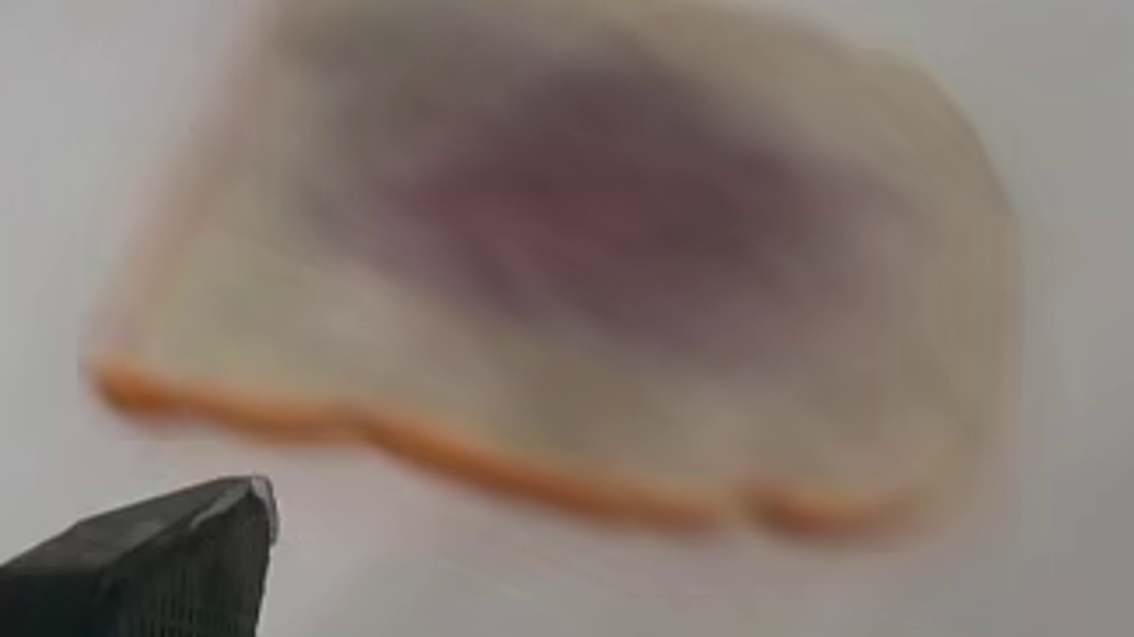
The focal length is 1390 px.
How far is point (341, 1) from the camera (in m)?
0.23
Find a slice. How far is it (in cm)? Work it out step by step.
Position in the image: (610, 246)
Edge pixels: (202, 147), (1004, 331)
Span in the image = √((1004 - 202)² + (331 - 147)²) = 823 px
Actual span ≈ 12.8 cm
Depth = focal length × actual span / span in the image = 1390 × 12.8 / 823 = 21.6 cm
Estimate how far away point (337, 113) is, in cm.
22.1
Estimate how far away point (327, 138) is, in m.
0.22
